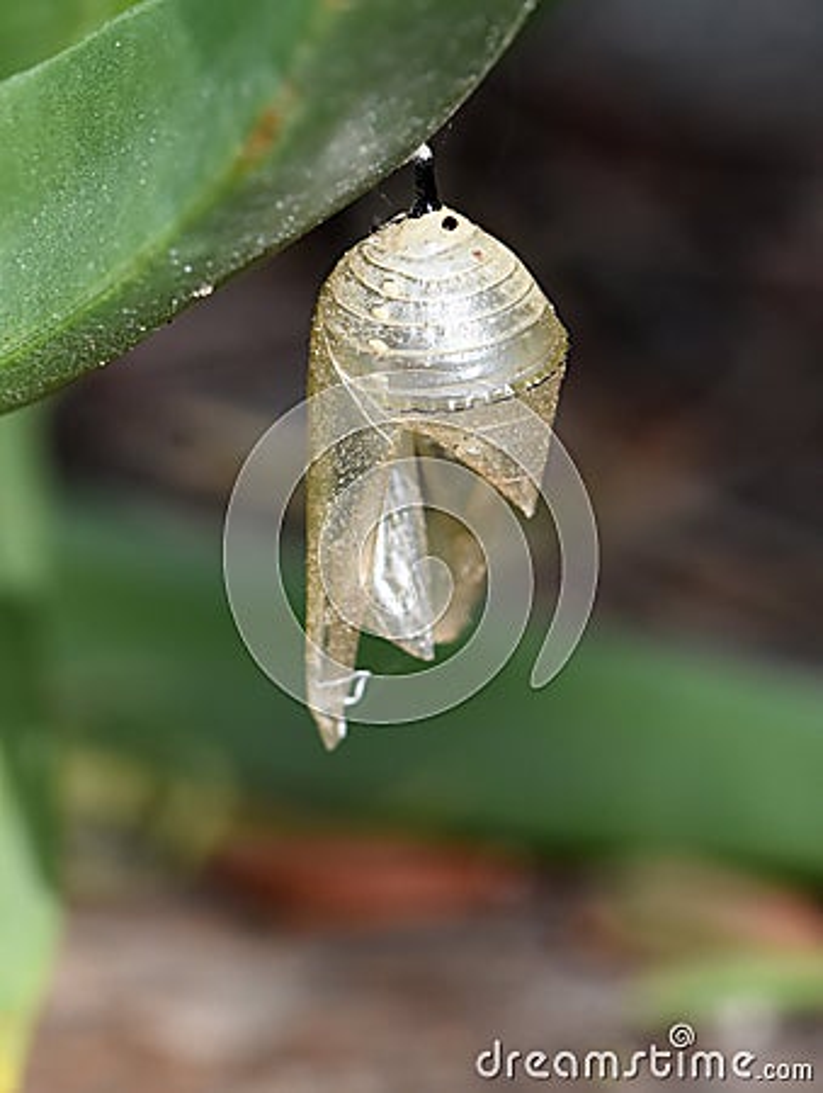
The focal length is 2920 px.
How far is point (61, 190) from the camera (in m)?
0.12
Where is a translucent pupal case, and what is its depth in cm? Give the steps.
Pixel: (413, 399)
Endpoints: (336, 744), (467, 219)
Size in the image = sqrt((467 - 336)^2 + (744 - 219)^2) = 541 px
Actual size: about 2.6 cm
Distance from the camera = focal length * actual size / size in the image = 2920 * 2.6 / 541 = 14.0 cm
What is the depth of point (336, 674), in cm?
14.7
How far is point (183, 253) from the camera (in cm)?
11.6
